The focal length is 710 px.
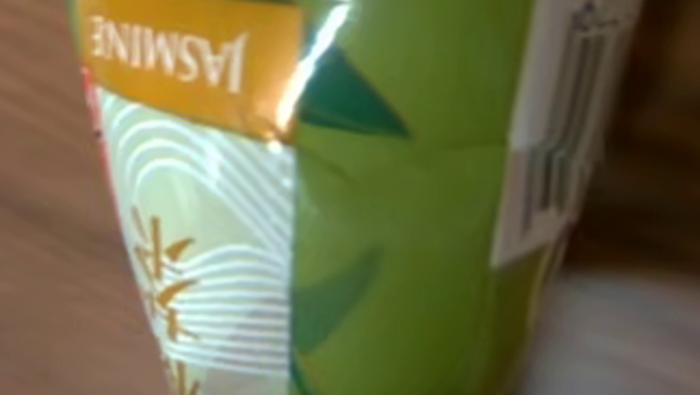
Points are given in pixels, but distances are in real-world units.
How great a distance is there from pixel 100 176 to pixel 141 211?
74 millimetres

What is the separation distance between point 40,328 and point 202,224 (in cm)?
11.8

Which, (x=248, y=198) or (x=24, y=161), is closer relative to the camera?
(x=248, y=198)

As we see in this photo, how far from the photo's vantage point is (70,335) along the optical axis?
0.16 meters

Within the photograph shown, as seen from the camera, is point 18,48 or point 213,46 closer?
point 213,46

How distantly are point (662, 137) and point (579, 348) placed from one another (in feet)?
0.12

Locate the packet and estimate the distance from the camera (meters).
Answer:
(371,105), 0.054 meters

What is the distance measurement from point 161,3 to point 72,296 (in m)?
0.11

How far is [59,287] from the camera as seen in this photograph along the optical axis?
0.496 ft

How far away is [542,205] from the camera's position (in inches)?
2.32

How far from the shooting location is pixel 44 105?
0.13 metres

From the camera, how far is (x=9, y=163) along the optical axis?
142 mm

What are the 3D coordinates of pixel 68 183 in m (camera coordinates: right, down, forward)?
(-0.056, -0.003, 0.137)

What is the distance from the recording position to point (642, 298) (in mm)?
103

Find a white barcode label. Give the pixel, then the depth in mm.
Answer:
(568, 116), 58 mm

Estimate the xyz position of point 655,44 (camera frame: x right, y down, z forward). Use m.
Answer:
(0.038, -0.019, 0.089)

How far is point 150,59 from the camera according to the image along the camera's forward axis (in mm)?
60

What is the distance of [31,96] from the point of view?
13.2 cm

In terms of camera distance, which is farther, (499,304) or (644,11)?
(644,11)
